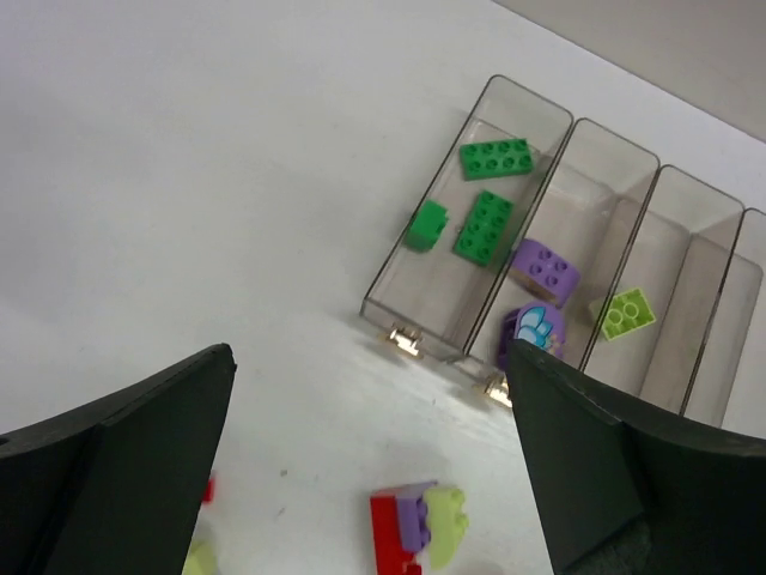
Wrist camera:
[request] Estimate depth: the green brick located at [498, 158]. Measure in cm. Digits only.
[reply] 41.8
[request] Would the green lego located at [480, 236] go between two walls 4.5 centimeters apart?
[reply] Yes.
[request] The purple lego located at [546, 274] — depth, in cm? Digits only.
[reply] 38.7
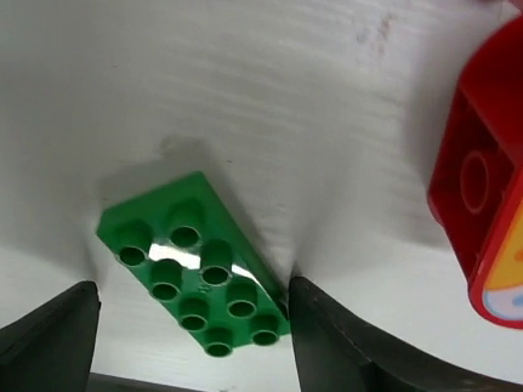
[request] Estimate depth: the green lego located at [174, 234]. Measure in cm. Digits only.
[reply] 12.6
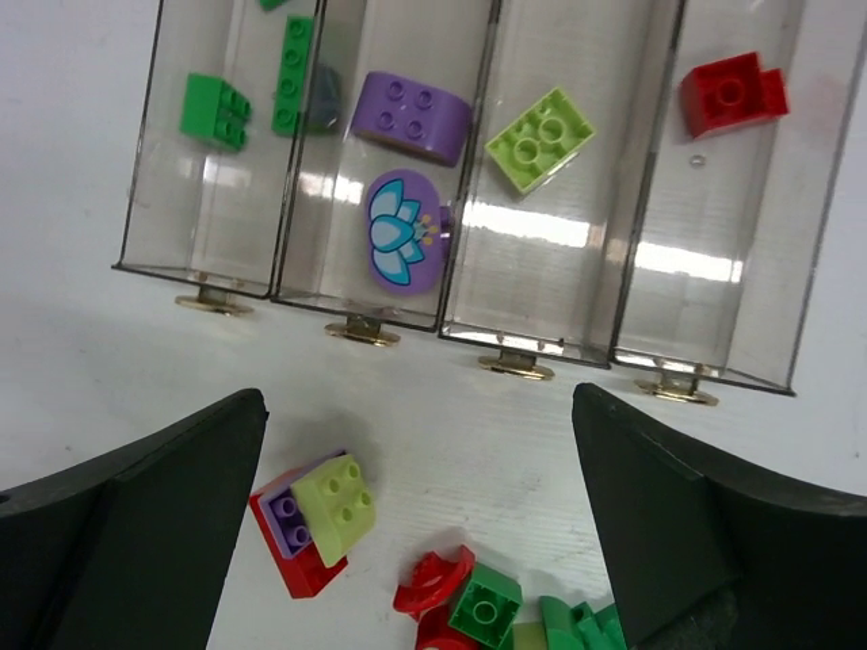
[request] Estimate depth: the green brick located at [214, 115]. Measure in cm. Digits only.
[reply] 27.5
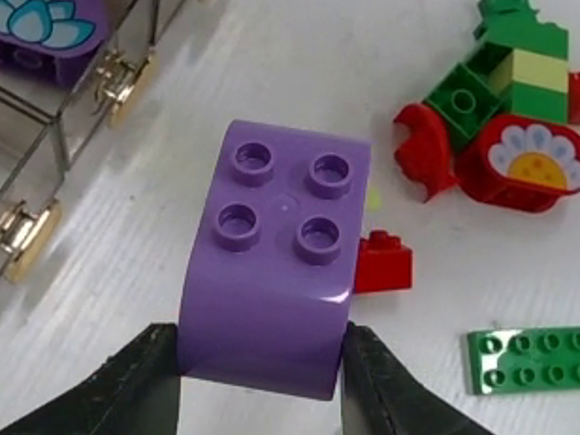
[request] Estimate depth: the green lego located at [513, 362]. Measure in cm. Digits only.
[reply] 37.2
